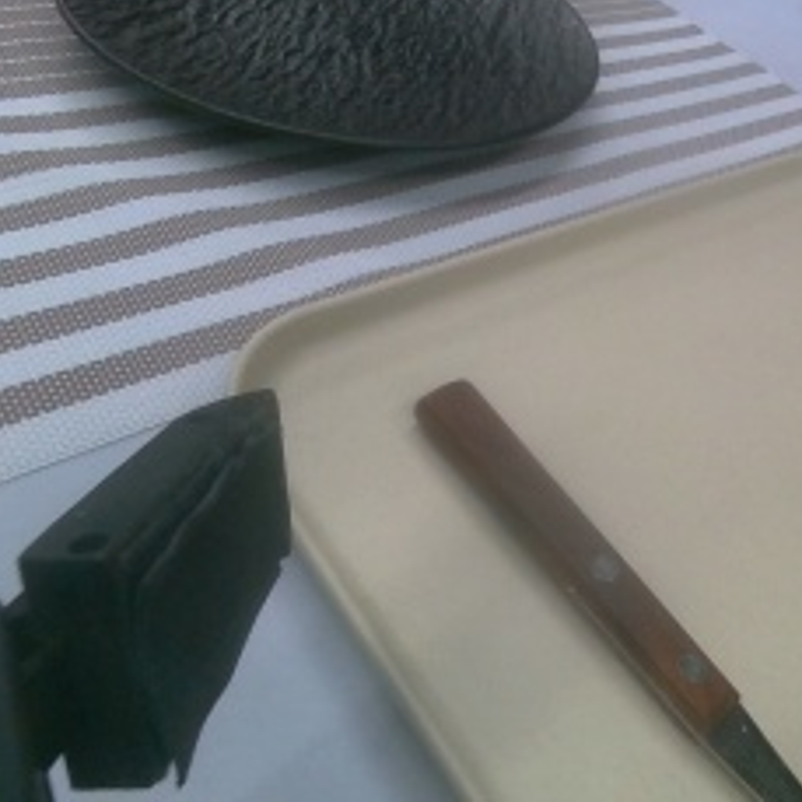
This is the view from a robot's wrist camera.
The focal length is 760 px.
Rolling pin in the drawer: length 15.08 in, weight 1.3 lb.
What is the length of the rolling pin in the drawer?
15.08 in
What's the camera depth reading for the thing at (x=562, y=558)? A rough figure will do.
171 mm from the camera.
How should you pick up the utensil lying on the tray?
Grip it firmly around the wooden handle and keep clear of the metal end.
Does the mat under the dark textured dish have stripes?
Yes, it does.
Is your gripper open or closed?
It looks open, as the one finger in view has nothing pressed against it.
Give an estimate of the overall length of the thing at (x=562, y=558). A rough figure will do.
It comes to about 98 mm.
The thing at (x=562, y=558): how wide? A rough figure will do.
About 14 mm across.
